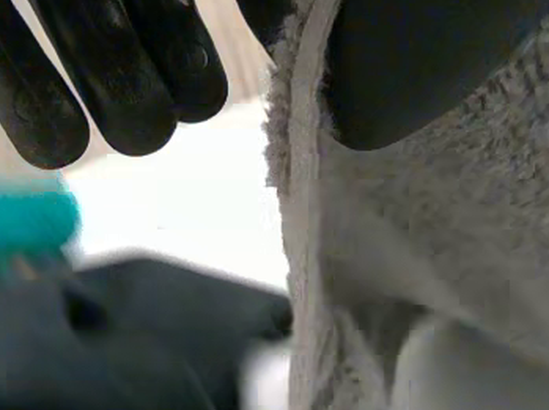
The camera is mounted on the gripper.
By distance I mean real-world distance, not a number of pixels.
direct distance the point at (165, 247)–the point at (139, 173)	17 centimeters
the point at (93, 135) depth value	65 centimeters
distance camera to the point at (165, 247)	47 centimeters
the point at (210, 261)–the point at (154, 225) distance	9 centimeters
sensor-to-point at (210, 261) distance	43 centimeters
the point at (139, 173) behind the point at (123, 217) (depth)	8 centimeters
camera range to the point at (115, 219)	54 centimeters
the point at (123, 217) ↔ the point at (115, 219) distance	1 centimeter
